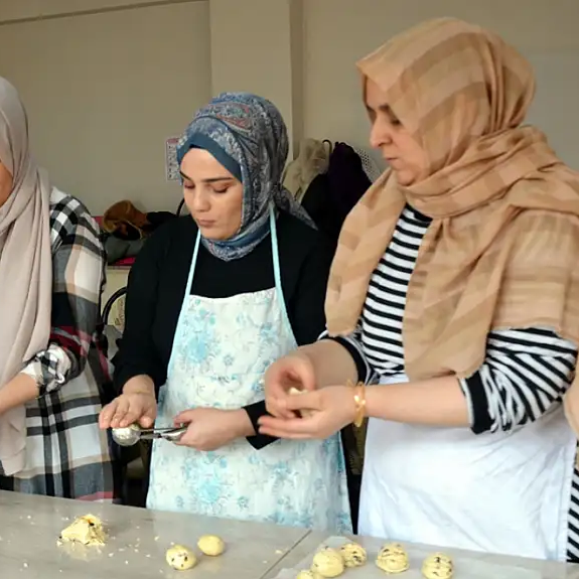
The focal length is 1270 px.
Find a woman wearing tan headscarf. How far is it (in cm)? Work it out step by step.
Position in the image: (465, 314)
Edge pixels: (447, 19), (487, 551)
Span in pixels = sqrt((487 - 447)^2 + (551 - 19)^2) = 534 px
True span ≈ 90.6 cm
Distance from the camera = focal length * true span / span in pixels = 1270 * 90.6 / 534 = 215.5 cm
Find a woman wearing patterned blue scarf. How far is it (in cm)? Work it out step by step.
Position in the image: (228, 331)
Edge pixels: (224, 97), (231, 516)
Span in pixels = sqrt((231 - 224)^2 + (516 - 97)^2) = 419 px
True span ≈ 84.4 cm
Distance from the camera = focal length * true span / span in pixels = 1270 * 84.4 / 419 = 255.8 cm
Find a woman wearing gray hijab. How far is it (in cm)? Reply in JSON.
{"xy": [12, 308], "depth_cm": 274.1}
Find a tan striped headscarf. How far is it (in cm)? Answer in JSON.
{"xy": [484, 223], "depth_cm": 215.1}
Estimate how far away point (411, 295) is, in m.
2.236
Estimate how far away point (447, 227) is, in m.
2.213
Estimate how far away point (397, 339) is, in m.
2.294
